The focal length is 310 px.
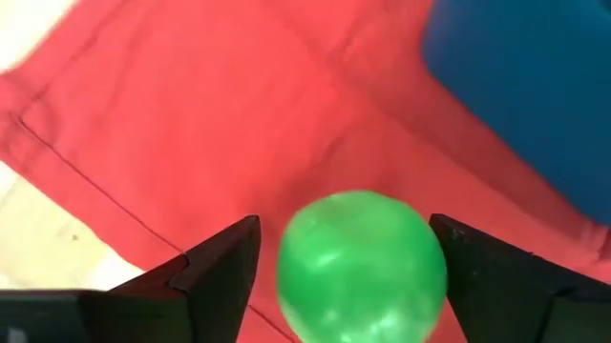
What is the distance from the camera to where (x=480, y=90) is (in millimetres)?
100

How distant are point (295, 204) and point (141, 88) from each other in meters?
0.076

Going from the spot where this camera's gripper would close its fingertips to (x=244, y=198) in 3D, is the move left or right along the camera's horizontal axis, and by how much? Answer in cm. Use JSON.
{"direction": "left", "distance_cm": 3.4}

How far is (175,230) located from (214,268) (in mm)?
59

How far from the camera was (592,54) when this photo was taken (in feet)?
0.198

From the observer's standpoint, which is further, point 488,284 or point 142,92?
point 142,92

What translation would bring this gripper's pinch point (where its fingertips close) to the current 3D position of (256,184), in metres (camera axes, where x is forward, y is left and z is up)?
(0.009, 0.030, 0.015)

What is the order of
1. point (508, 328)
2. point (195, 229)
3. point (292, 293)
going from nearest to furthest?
point (508, 328) < point (292, 293) < point (195, 229)

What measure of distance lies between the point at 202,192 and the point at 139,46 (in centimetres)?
6.3

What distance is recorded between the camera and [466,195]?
0.116m

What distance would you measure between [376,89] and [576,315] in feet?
0.302

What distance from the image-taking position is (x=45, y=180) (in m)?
0.120

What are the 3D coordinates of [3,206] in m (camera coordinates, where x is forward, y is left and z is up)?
(0.120, 0.119, -0.012)

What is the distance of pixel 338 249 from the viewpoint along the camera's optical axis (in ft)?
0.254

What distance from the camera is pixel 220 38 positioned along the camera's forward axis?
0.119 metres

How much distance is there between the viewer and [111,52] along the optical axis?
0.395 ft

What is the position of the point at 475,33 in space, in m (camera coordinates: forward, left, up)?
(0.082, -0.045, 0.038)

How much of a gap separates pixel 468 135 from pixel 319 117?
0.058 metres

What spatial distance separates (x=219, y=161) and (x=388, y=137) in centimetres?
6.6

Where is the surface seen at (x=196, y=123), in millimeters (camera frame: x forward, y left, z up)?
(120, 44, 20)

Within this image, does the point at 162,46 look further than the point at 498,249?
Yes

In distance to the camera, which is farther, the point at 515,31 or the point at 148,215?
the point at 148,215

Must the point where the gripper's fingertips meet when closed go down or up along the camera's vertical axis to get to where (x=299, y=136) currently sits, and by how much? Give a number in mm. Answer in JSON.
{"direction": "up", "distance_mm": 34}

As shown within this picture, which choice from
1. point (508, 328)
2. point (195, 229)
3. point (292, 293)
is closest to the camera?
point (508, 328)

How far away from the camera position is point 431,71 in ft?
0.386

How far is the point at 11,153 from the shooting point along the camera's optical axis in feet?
0.393

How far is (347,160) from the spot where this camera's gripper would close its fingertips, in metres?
0.026
